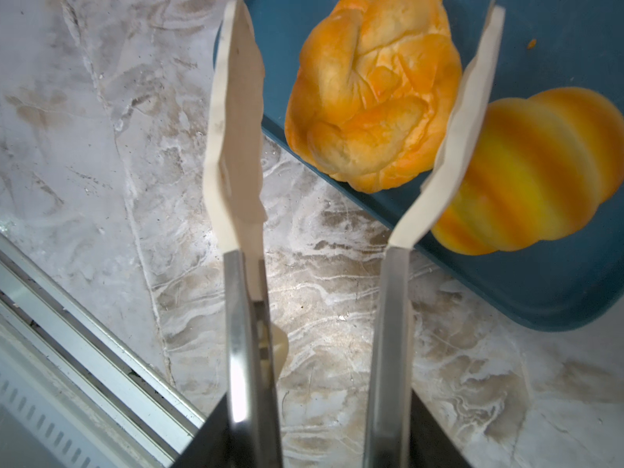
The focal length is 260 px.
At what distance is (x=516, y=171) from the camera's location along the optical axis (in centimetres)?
10.6

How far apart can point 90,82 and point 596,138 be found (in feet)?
1.01

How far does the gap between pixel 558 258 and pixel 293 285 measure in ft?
0.53

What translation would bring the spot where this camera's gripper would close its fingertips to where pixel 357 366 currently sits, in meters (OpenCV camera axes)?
(0.028, 0.036, 0.087)

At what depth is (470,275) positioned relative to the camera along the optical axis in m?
0.16

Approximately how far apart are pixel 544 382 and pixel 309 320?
0.15 m

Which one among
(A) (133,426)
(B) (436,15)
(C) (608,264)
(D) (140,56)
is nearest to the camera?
(B) (436,15)

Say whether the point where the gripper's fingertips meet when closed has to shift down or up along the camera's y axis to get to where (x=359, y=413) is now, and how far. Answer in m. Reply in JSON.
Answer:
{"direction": "down", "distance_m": 0.068}

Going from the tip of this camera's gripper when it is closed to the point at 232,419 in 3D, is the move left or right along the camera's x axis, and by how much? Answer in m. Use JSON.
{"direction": "left", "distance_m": 0.021}

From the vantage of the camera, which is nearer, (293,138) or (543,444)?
(293,138)

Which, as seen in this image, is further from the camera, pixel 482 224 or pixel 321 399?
pixel 321 399

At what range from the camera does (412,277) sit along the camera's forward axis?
0.17 metres

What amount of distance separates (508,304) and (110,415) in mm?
318

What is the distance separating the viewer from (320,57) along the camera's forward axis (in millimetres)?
114

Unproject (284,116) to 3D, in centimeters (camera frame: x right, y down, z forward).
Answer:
(-1.8, -7.2, 17.2)

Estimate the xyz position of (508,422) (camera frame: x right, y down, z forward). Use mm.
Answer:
(127, 114, 165)

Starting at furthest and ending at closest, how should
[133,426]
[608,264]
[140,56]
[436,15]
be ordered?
1. [133,426]
2. [140,56]
3. [608,264]
4. [436,15]

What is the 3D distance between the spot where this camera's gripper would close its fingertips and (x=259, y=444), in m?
0.04

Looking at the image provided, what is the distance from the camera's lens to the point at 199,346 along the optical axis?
0.21 metres

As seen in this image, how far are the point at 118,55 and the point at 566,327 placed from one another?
1.098 ft

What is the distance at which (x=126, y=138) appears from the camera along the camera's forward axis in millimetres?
201

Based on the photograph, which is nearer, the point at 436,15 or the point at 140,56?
the point at 436,15

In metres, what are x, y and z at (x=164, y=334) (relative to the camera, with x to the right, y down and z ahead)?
(-0.116, 0.074, 0.211)

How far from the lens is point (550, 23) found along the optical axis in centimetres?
13.5

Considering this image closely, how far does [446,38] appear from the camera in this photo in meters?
0.12

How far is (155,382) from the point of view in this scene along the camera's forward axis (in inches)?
8.52

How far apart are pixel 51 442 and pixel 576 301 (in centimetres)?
41.8
